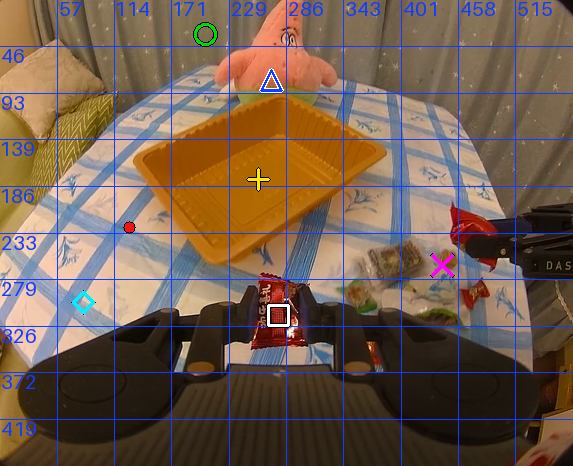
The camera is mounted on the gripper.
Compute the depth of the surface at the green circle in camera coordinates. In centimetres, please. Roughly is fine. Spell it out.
sixty-nine centimetres
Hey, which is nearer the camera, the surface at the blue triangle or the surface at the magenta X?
the surface at the magenta X
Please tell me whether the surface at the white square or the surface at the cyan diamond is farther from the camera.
the surface at the cyan diamond
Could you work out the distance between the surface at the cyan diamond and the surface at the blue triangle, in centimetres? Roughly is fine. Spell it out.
forty-four centimetres
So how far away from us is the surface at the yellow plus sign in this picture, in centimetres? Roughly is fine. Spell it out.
thirty-eight centimetres
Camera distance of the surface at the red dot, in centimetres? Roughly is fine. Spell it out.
thirty-one centimetres
